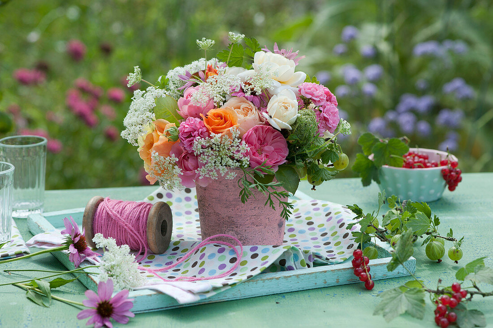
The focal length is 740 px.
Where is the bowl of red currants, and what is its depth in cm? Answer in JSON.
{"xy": [421, 175], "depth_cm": 113.8}
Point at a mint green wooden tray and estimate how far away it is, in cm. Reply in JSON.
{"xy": [243, 287], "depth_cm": 83.0}
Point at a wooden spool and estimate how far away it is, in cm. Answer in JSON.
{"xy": [153, 224], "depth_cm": 89.7}
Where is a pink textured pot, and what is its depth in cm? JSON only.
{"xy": [237, 214], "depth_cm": 90.2}
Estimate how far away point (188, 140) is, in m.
0.844
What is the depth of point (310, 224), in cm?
102.2
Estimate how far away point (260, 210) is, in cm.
90.5
